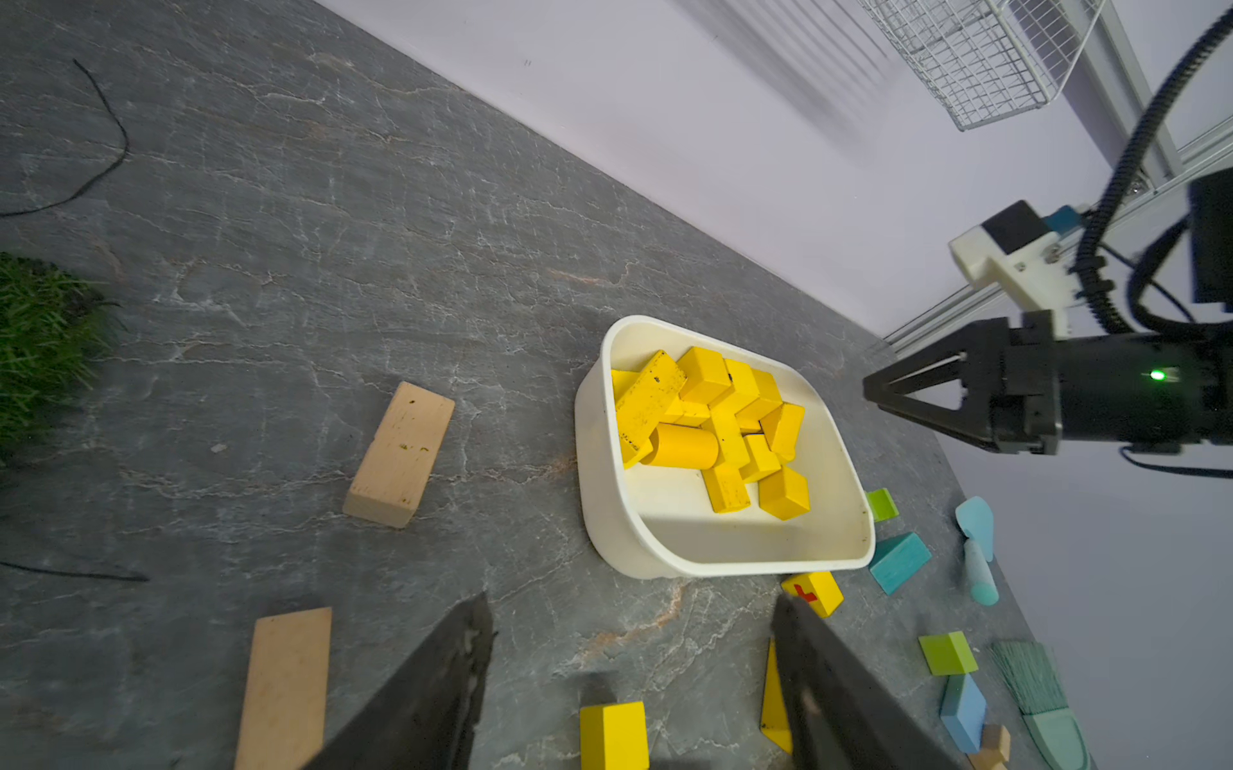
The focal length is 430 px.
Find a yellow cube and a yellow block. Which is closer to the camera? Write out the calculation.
Yellow cube: at (815, 586), depth ≈ 32.8 cm
Yellow block: at (614, 726), depth ≈ 20.6 cm
Comparison: 20.6 < 32.8
Closer: yellow block
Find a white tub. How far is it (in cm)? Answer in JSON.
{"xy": [747, 538], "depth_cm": 34.7}
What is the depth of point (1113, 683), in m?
0.51
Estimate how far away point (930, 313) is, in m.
0.81
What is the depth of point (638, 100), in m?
0.49
